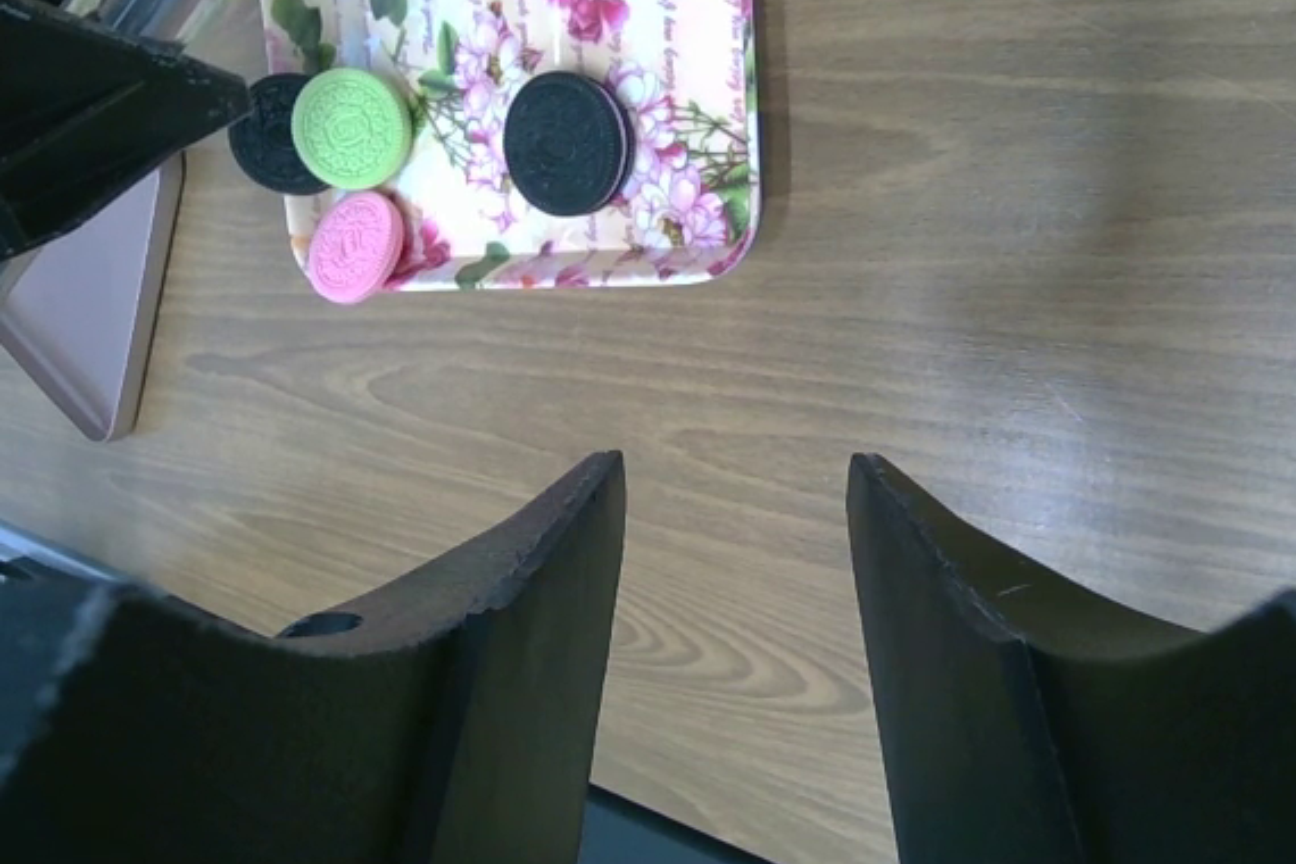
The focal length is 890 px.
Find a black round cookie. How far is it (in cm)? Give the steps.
Position in the image: (569, 135)
Edge pixels: (569, 73), (569, 217)
Span in the image = 217 - 73 = 144 px
Real span: about 4.5 cm
Distance from the camera = focal length * real span / span in the image = 890 * 4.5 / 144 = 27.8 cm
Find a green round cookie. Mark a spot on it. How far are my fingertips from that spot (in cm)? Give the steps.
Where the fingertips would meet: pixel (730, 437), depth: about 14.9 cm
Green round cookie: pixel (351, 119), depth: about 32.5 cm
Ahead = object depth - fingertip depth = 32.5 - 14.9 = 17.6 cm
Right of the fingertips: about -14.1 cm
Down from the fingertips: about -9.7 cm
Straight-line distance = sqrt(ahead^2 + right^2 + down^2) = sqrt(17.6^2 + (-14.1)^2 + (-9.7)^2) = 24.5 cm
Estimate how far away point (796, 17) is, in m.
0.256
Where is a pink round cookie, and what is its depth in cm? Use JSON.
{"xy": [355, 248], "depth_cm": 33.5}
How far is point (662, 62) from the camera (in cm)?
27.7
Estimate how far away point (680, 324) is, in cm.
29.2
